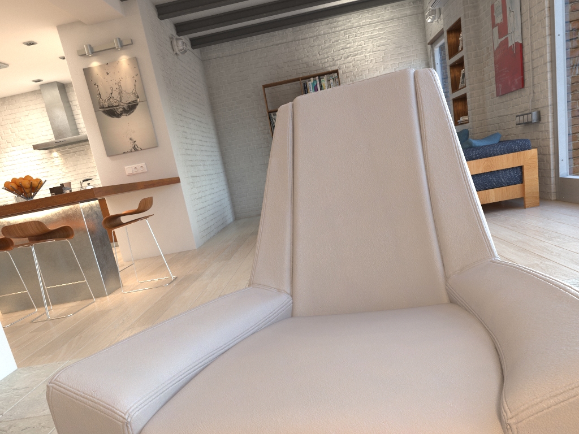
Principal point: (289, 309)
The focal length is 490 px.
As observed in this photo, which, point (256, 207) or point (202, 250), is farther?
point (256, 207)

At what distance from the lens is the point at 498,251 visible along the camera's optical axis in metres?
3.32

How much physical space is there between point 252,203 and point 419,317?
8.62m

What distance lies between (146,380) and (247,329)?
36 cm

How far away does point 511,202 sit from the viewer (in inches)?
206

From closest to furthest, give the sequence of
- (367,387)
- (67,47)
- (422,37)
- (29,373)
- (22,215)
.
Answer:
(367,387) → (29,373) → (22,215) → (67,47) → (422,37)

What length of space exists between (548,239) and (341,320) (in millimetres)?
2758

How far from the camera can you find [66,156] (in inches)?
346

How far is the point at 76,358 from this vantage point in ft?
9.13

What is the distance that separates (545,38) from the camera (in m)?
4.46

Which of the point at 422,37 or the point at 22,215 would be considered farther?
the point at 422,37

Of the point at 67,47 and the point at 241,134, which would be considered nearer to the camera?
the point at 67,47

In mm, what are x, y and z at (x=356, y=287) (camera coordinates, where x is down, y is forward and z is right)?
(-57, 1338, 182)

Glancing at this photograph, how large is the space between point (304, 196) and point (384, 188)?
22 cm

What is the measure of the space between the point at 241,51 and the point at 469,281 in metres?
8.88

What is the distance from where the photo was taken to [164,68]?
6.24 m

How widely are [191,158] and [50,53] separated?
2.30 metres

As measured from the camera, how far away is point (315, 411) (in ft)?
2.62

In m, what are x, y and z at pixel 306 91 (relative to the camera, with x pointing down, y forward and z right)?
(-3.76, 8.53, 0.30)

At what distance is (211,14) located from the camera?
706 cm

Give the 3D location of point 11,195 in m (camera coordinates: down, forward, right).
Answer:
(-2.07, 9.03, -5.09)

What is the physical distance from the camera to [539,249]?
10.4ft

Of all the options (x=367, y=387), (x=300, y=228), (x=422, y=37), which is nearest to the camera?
(x=367, y=387)
